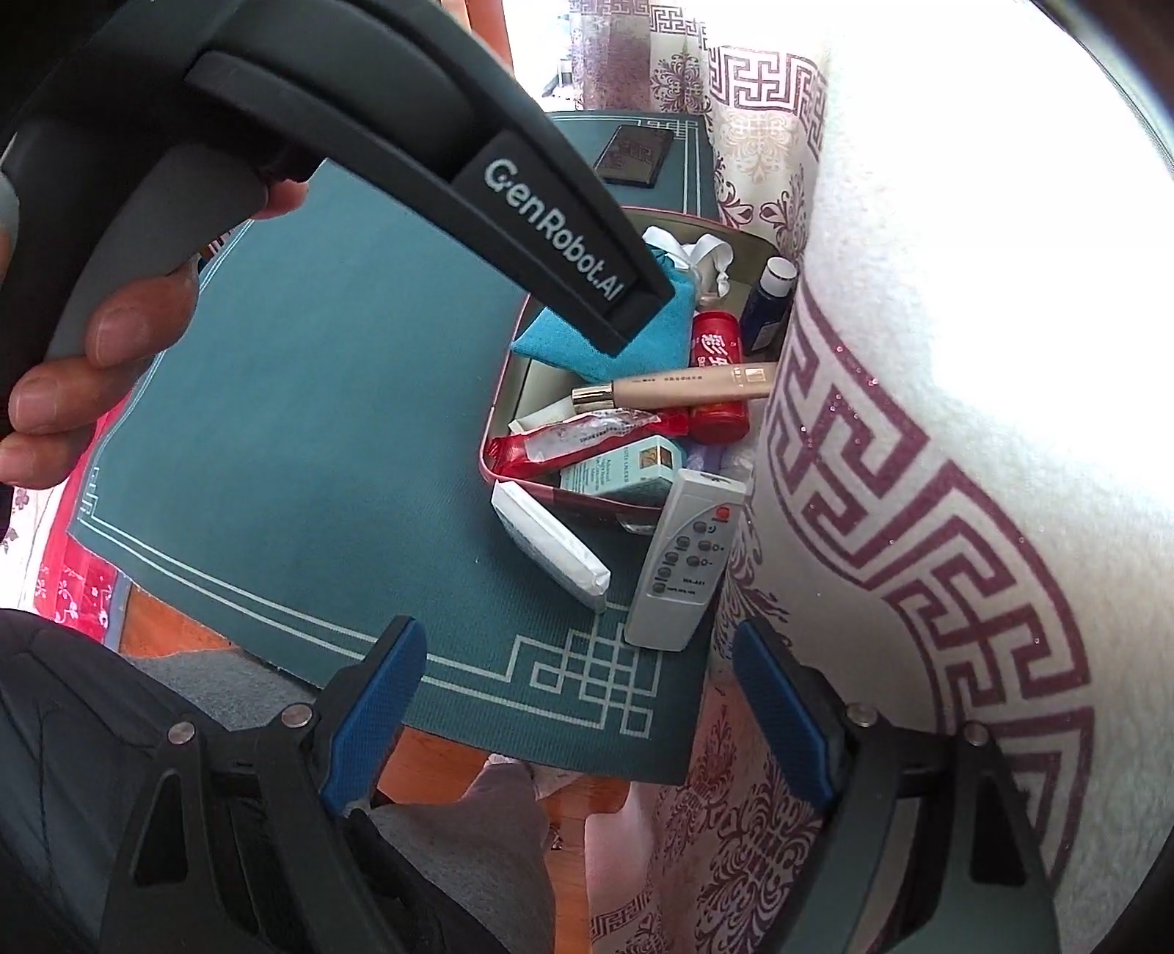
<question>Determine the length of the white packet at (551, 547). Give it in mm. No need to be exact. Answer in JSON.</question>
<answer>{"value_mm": 83}</answer>
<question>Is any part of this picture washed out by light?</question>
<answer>Yes, the upper right is overexposed.</answer>
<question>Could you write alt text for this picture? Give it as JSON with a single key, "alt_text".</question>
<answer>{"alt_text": "A hand-held black gripper over a green mat with an open tin of small items beside a patterned curtain."}</answer>
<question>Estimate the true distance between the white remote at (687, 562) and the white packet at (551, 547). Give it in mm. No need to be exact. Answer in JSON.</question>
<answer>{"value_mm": 76}</answer>
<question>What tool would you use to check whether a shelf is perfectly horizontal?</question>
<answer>A spirit level</answer>
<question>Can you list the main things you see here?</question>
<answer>There is a tin holding a blue pouch, tubes, a small box and red items, plus a white remote, a white packet, a dark flat rectangular object, a patterned curtain, a green mat, and a hand holding a black gripper.</answer>
